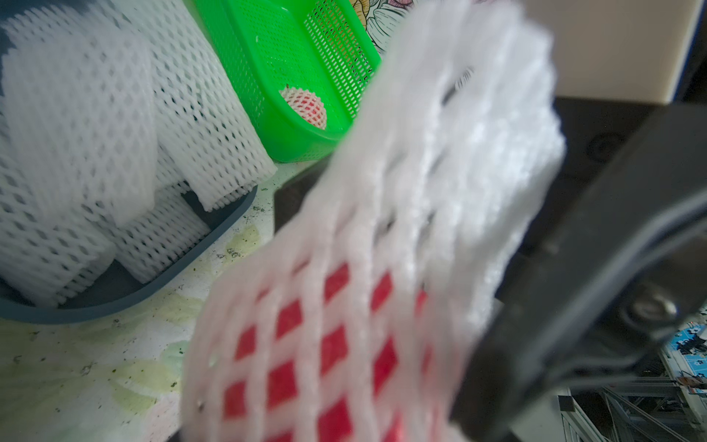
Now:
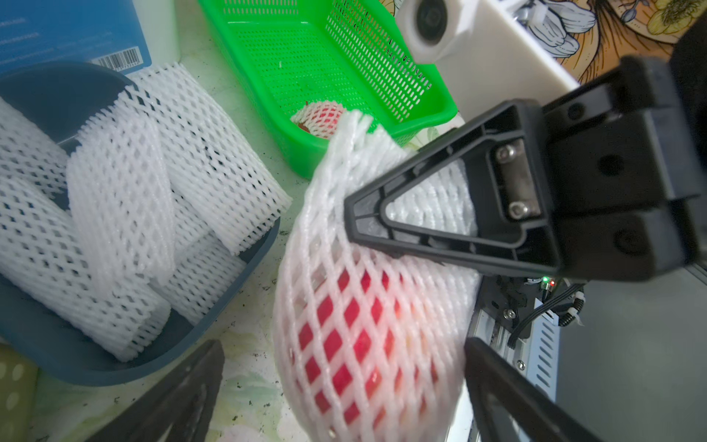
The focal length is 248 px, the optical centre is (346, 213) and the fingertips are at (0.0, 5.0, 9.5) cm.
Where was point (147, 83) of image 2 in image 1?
[128, 4]
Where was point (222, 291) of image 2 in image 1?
[180, 247]
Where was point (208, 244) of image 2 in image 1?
[170, 195]
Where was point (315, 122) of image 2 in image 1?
[297, 106]
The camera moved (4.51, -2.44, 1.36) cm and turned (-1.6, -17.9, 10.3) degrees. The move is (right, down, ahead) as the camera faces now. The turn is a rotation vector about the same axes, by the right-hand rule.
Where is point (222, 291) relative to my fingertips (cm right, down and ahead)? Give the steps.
Match in image 1: (180, 247)
Lens distortion: small
With the camera's turn undone = (180, 247) rotated by (1.6, 17.9, -10.3) degrees = (282, 255)
Shift in x = 282 - 222 = 60 px
Pixels from centre = 282 - 346 = -64 px
Depth = (focal length * move right - pixels from centre * move ahead) / shift = (248 * 4.51 - (-64) * 1.36) / 60 = (1118.48 - (-87.04)) / 60 = 1205.52 / 60 = 20.1 cm
Right of the camera ~ -10.1 cm
Down from the camera ~ 5.9 cm
From the fingertips = (right, down, depth) - fingertips = (-10.1, 5.9, 20.1) - (0.0, 5.0, 9.5) = (-10.1, 0.9, 10.6) cm
Between the fingers? no
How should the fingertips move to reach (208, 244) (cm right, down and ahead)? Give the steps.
Match in image 1: (170, 195)
Lens distortion: small
With the camera's turn undone = (170, 195) rotated by (1.6, 17.9, -10.3) degrees = (267, 212)
Shift in x = 267 - 208 = 59 px
Pixels from centre = 267 - 346 = -79 px
Depth = (focal length * move right - pixels from centre * move ahead) / shift = (248 * 4.51 - (-79) * 1.36) / 59 = (1118.48 - (-107.44)) / 59 = 1225.92 / 59 = 20.8 cm
Right of the camera ~ -11.5 cm
Down from the camera ~ 2.4 cm
From the fingertips = (right, down, depth) - fingertips = (-11.5, 2.4, 20.8) - (0.0, 5.0, 9.5) = (-11.5, -2.6, 11.3) cm
Between the fingers? no
